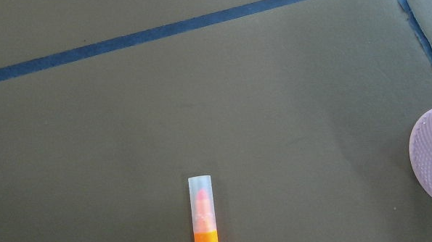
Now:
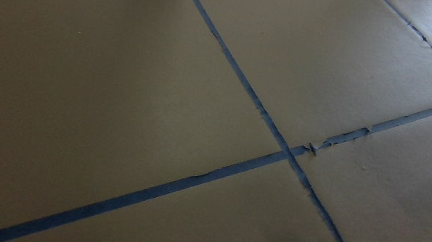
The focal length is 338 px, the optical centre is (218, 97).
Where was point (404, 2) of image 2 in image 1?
out of view
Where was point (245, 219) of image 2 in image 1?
[333, 41]
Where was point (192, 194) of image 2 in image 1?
[276, 15]
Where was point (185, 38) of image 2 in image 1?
out of view
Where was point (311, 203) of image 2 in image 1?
[409, 28]
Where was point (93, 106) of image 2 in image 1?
out of view
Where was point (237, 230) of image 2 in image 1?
[324, 52]
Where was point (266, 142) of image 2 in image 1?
out of view
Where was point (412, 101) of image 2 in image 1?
out of view
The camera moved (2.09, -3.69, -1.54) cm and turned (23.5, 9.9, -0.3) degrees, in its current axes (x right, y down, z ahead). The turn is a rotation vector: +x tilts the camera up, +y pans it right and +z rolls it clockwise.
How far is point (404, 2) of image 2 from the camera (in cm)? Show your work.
Same point in image 1: out of view, so can't triangulate
Estimated depth ≈ 67.3 cm
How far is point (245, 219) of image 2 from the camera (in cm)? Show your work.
Same point in image 1: (333, 41)
Lens distortion: small
Without the rotation = (333, 41) rotated by (-23.5, -9.9, 0.3) degrees = (271, 182)
Disparity in y = 182 − 219 = -37 px
Pixels from centre = 182 − 97 = 85 px
Depth = (focal length × move down − pixels from centre × move ahead) ÷ disparity = (338 × (-3.69) − 85 × (-1.54)) ÷ (-37) = (-1247.22 − (-130.9)) ÷ (-37) = -1116.32 ÷ (-37) = 30.2 cm
